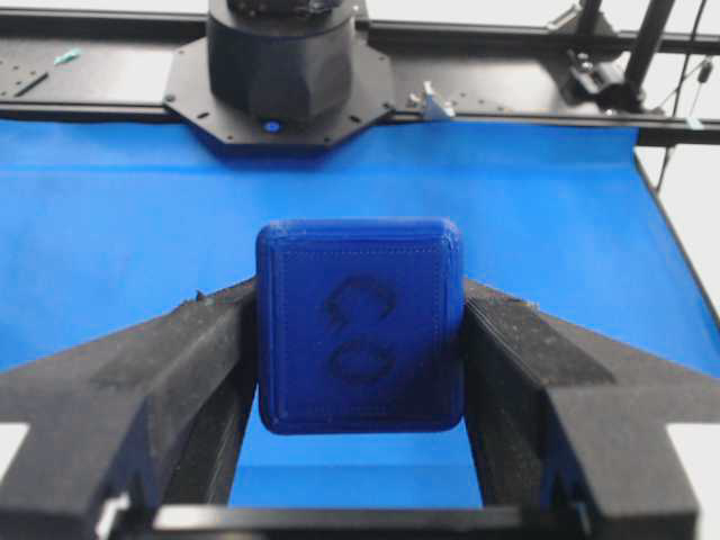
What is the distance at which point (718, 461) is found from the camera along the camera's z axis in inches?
3.43

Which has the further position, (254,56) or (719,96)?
(719,96)

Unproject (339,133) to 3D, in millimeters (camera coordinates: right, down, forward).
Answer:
(-7, -108, 586)

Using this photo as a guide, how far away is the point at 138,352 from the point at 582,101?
657 mm

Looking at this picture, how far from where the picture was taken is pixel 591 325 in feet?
1.617

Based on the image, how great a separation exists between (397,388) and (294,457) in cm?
29.1

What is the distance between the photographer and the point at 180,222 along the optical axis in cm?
53.7

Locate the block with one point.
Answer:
(360,324)

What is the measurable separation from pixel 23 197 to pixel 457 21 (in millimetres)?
465

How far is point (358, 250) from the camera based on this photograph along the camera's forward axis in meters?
0.132

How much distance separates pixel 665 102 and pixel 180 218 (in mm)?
471

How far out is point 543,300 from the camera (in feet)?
1.663

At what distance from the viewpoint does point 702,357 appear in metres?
0.479

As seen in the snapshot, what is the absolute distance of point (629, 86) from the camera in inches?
27.37

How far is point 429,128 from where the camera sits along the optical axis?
1.989 ft

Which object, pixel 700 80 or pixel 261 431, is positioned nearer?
pixel 261 431

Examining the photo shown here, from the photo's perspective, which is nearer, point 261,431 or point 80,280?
point 261,431

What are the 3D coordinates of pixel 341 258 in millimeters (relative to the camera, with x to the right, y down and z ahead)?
(-1, -1, 133)
